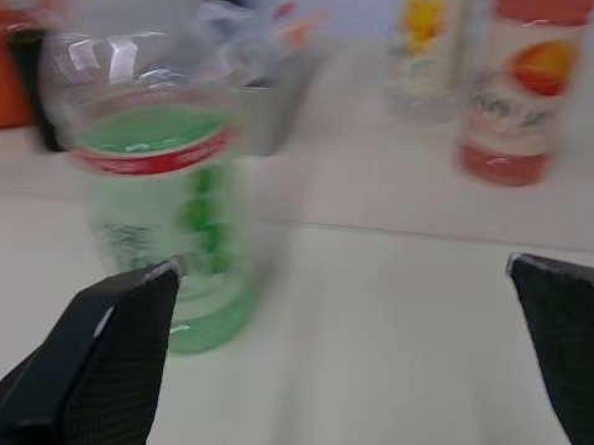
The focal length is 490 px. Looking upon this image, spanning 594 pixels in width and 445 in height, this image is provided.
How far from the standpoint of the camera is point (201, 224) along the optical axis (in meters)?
0.182

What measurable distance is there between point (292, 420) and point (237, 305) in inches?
2.17

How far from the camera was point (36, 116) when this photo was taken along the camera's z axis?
0.354 metres

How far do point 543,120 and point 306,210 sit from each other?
0.515 ft

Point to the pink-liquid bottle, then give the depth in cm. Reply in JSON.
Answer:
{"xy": [527, 69], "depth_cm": 29.0}

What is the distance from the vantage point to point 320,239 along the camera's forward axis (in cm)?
28.6

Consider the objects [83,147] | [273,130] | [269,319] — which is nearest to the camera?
[83,147]

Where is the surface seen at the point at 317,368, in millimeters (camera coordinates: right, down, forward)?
(9, 64, 211)

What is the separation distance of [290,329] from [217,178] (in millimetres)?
89

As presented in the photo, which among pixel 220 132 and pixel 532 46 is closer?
pixel 220 132

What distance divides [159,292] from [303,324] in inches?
5.84

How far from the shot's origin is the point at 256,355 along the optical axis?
218 millimetres

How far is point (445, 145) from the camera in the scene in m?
0.383

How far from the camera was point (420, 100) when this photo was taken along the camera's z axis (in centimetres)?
39.6

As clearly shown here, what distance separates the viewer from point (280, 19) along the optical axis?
0.405 meters

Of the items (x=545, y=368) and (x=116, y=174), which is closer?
(x=545, y=368)

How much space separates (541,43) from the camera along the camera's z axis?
283mm

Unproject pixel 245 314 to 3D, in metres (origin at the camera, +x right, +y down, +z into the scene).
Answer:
(-0.024, 0.043, 0.226)
